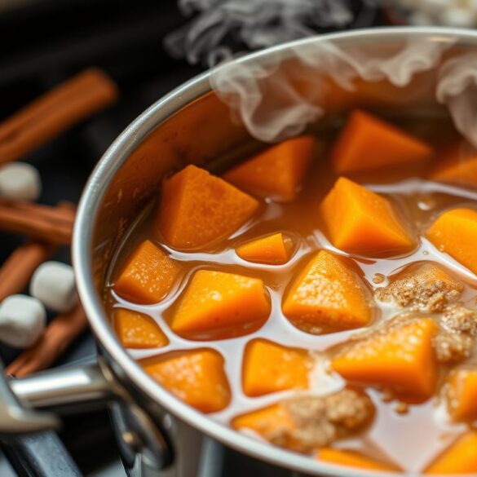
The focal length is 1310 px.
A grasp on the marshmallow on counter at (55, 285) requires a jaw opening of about 1.7 cm.
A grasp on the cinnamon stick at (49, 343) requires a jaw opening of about 1.0 cm.
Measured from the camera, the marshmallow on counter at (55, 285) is 48.9 cm away.
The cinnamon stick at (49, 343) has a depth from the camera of 48.3 cm.
